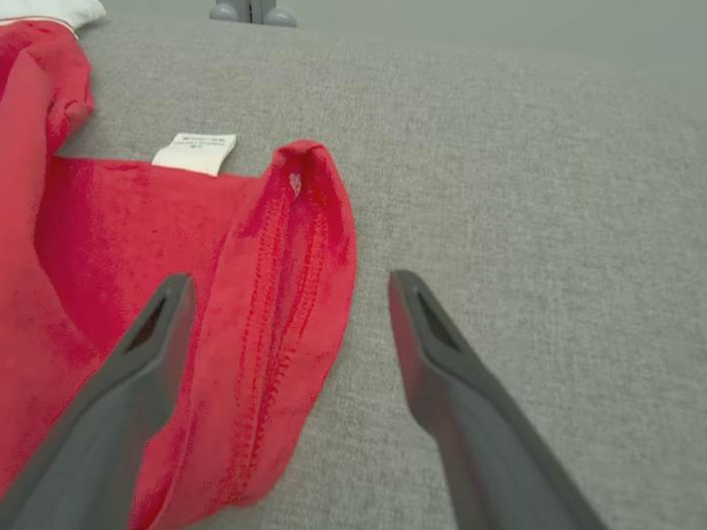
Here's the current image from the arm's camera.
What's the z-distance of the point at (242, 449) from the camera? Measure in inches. 4.9 inches.
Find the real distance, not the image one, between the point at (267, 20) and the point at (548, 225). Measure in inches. 19.6 inches.
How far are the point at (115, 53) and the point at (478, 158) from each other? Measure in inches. 7.9 inches.
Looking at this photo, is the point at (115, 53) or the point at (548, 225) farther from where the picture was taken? The point at (115, 53).
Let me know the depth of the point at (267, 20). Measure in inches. 22.4 inches.
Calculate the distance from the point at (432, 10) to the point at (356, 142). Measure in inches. 16.2 inches.
